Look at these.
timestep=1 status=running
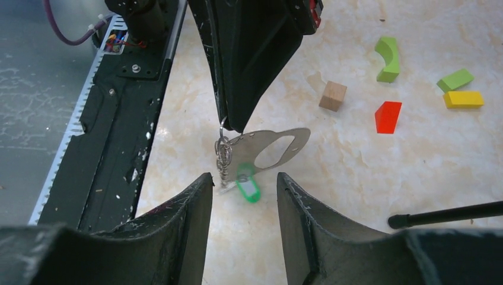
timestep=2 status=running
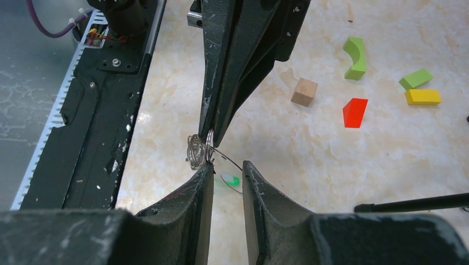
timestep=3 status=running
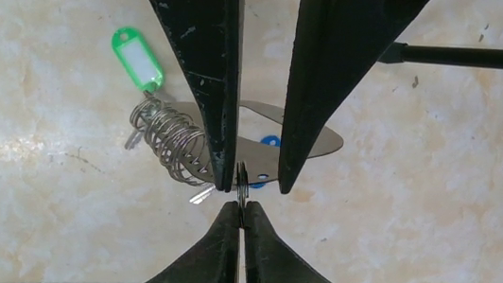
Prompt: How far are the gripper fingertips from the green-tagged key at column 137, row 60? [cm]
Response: 19.1 cm.

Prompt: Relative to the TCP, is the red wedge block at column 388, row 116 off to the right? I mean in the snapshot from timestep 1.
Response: Yes.

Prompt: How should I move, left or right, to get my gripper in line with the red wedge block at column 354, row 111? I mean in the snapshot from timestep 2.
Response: Right.

